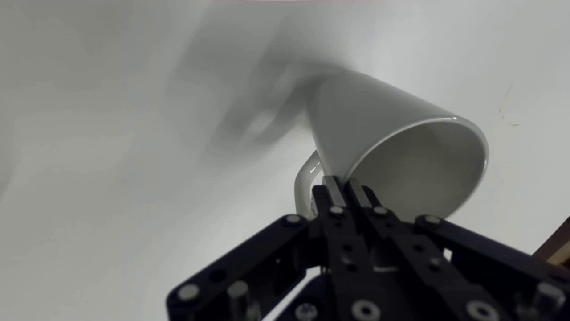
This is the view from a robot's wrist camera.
camera-to-point at [112, 204] distance (centimeters):
24.8
distance camera to the point at [498, 211] (centimeters):
40.7
closest to lens, the point at [229, 307] or the point at [216, 205]:
point at [229, 307]
the point at [399, 228] z-depth (centimeters):
11.3
the point at [96, 181] depth from viewpoint (centimeters):
23.5
